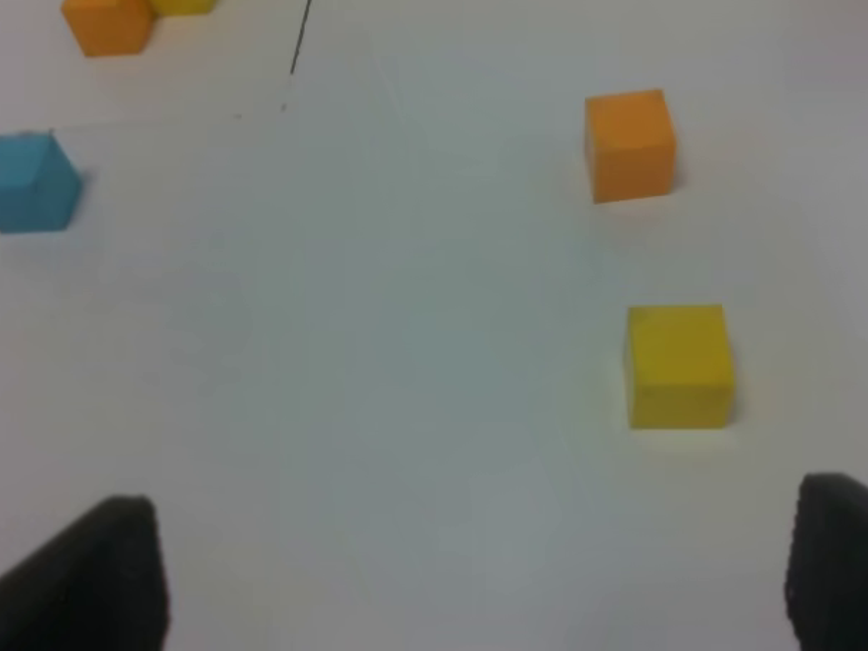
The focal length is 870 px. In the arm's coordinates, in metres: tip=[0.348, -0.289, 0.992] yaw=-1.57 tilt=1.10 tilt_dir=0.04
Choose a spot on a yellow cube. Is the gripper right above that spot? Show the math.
Yellow cube: pixel (679, 366)
Where the gripper would land: below the picture
Gap right in the picture ≈ 0.085 m
Gap up in the picture ≈ 0.147 m
Picture right, in the arm's axes = (cos(yaw), sin(yaw)) = (cos(-1.57), sin(-1.57)) = (0.001, -1.000)
Picture up, in the arm's axes = (-sin(yaw), cos(yaw)) = (1.000, 0.001)
Move = gap right × picture right + gap up × picture up = 0.085 × (0.001, -1.000) + 0.147 × (1.000, 0.001) = (0.147, -0.085) m
Goal = tip + move = (0.348, -0.289) + (0.147, -0.085) = (0.495, -0.374) m
Distance to move = √(0.147² + (-0.085)²) = 0.170 m
Lined up (within 0.02 m)? 0.170 ≥ 0.02, so no
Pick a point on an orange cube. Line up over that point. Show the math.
Orange cube: pixel (631, 145)
Where the gripper would land: below the picture
Gap right in the picture ≈ 0.086 m
Gap up in the picture ≈ 0.274 m
Picture right, in the arm's axes = (cos(yaw), sin(yaw)) = (cos(-1.57), sin(-1.57)) = (0.001, -1.000)
Picture up, in the arm's axes = (-sin(yaw), cos(yaw)) = (1.000, 0.001)
Move = gap right × picture right + gap up × picture up = 0.086 × (0.001, -1.000) + 0.274 × (1.000, 0.001) = (0.274, -0.086) m
Goal = tip + move = (0.348, -0.289) + (0.274, -0.086) = (0.622, -0.375) m
Distance to move = √(0.274² + (-0.086)²) = 0.287 m
Lined up to begin with (within 0.02 m)? 0.287 ≥ 0.02, so no
